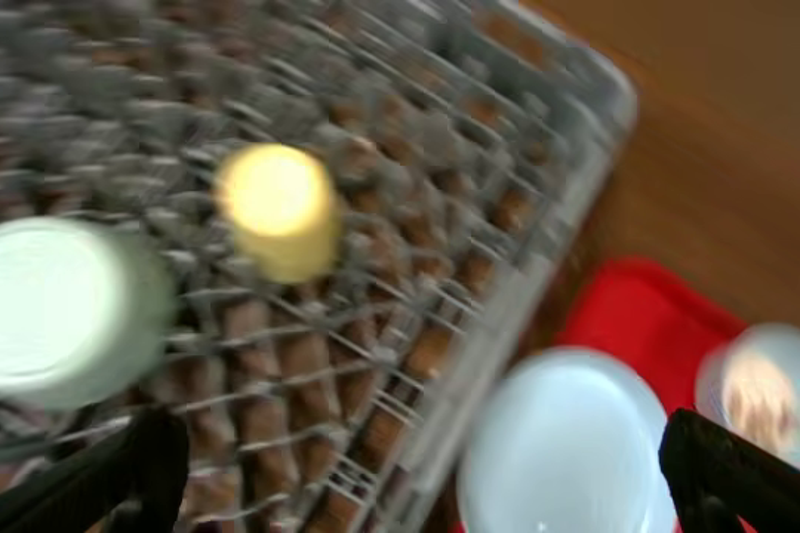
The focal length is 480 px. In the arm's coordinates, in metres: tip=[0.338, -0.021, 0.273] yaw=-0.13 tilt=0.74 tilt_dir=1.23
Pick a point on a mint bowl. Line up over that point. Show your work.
Mint bowl: pixel (46, 313)
Where the gripper would land: (351, 406)
Error right in the image ≈ -0.167 m
Error up in the image ≈ 0.048 m
Image right, in the arm's axes = (cos(yaw), sin(yaw)) = (cos(-0.13), sin(-0.13)) = (0.992, -0.130)
Image up, in the arm's axes = (-sin(yaw), cos(yaw)) = (0.130, 0.992)
Move = error right * image right + error up * image up = -0.167 * (0.992, -0.130) + 0.048 * (0.130, 0.992) = (-0.159, 0.069) m
New position = tip + move = (0.338, -0.021) + (-0.159, 0.069) = (0.179, 0.048) m
Length of the move = sqrt((-0.159)^2 + 0.069^2) = 0.173 m
Lined up to begin with (within 0.02 m)? 0.173 >= 0.02, so no
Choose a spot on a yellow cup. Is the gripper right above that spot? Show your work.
Yellow cup: pixel (279, 209)
Where the gripper would land: (351, 406)
Error right in the image ≈ -0.052 m
Error up in the image ≈ 0.110 m
Image right, in the arm's axes = (cos(yaw), sin(yaw)) = (cos(-0.13), sin(-0.13)) = (0.992, -0.130)
Image up, in the arm's axes = (-sin(yaw), cos(yaw)) = (0.130, 0.992)
Move = error right * image right + error up * image up = -0.052 * (0.992, -0.130) + 0.110 * (0.130, 0.992) = (-0.037, 0.116) m
New position = tip + move = (0.338, -0.021) + (-0.037, 0.116) = (0.301, 0.095) m
Length of the move = sqrt((-0.037)^2 + 0.116^2) = 0.122 m
Lined up (within 0.02 m)? 0.122 >= 0.02, so no
